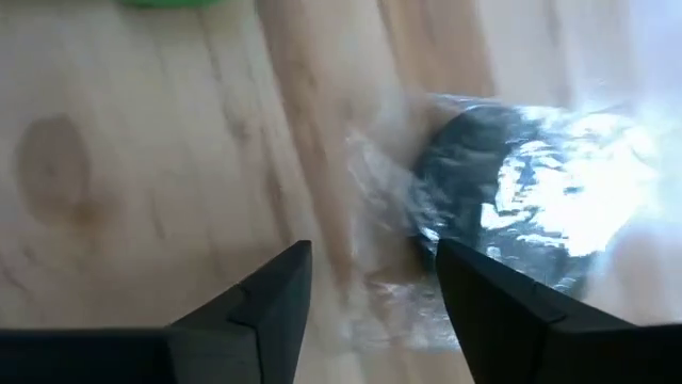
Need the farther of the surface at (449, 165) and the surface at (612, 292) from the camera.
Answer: The farther one is the surface at (612, 292).
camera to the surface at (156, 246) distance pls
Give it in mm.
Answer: The camera is 99 millimetres from the surface at (156, 246).
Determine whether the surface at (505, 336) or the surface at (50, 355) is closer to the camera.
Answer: The surface at (50, 355) is the nearer one.
